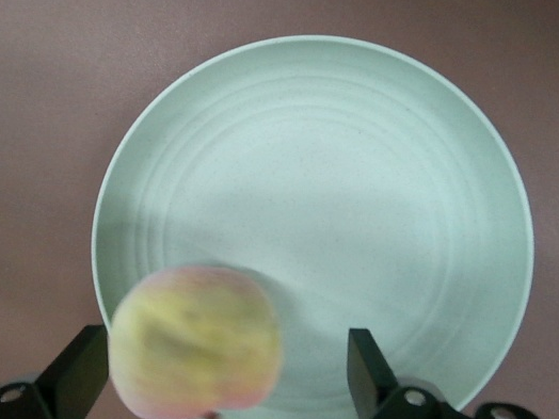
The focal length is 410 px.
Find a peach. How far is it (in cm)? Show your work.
Pixel: (195, 344)
Opposite edges: (183, 266), (203, 415)
Size in the image = sqrt((203 - 183)^2 + (415 - 266)^2) = 150 px
Real size: about 7.3 cm
Depth = focal length * real size / size in the image = 410 * 7.3 / 150 = 20.0 cm
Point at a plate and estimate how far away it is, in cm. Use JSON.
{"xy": [318, 164], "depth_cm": 23.3}
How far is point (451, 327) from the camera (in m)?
0.229
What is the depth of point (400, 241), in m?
0.234
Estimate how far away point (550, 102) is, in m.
0.229
